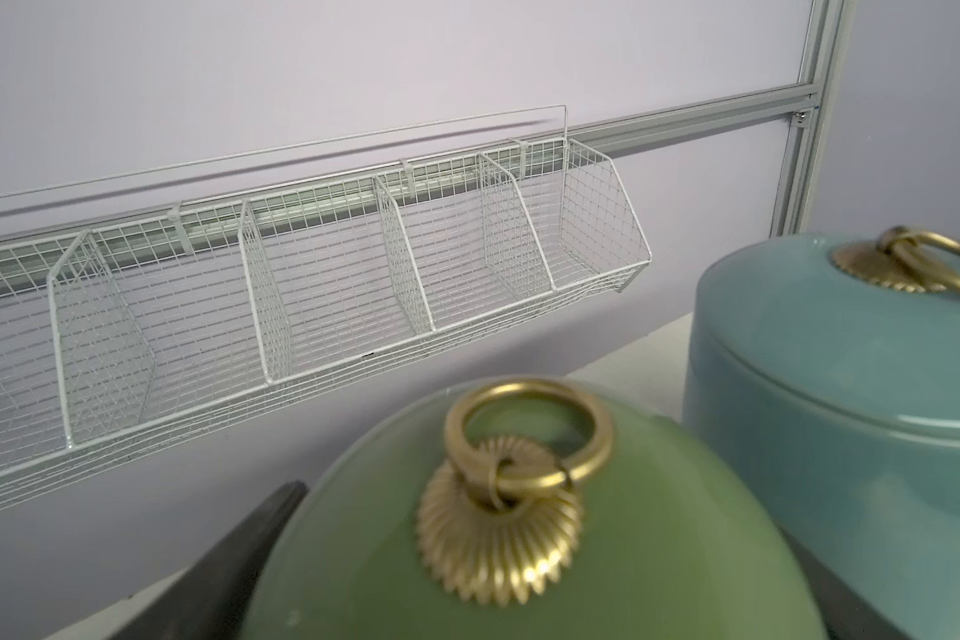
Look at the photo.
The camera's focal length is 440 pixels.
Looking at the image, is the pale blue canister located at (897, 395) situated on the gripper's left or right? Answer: right
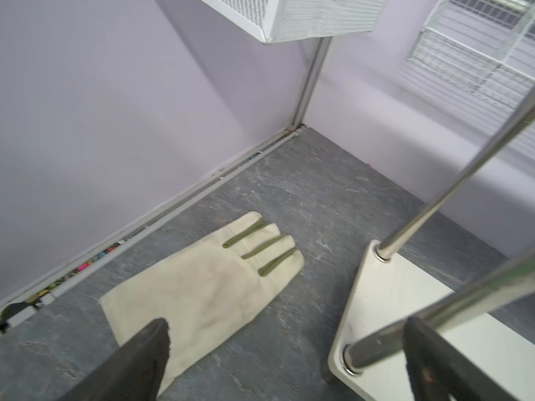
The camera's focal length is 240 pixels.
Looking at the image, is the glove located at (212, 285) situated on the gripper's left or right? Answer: left
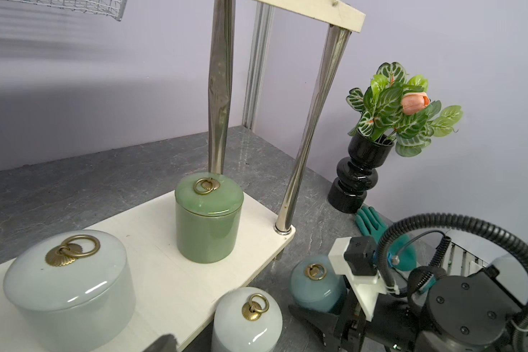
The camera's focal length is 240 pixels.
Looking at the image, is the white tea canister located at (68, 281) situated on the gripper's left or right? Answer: left
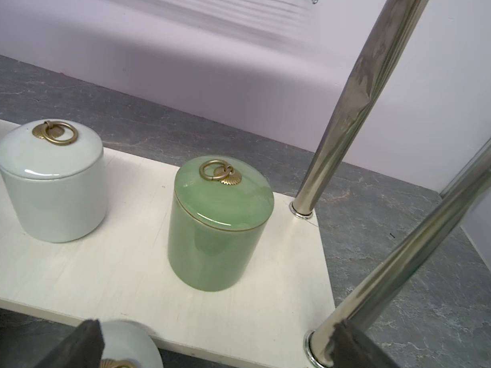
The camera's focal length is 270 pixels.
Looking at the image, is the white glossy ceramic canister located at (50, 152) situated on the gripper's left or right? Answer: left
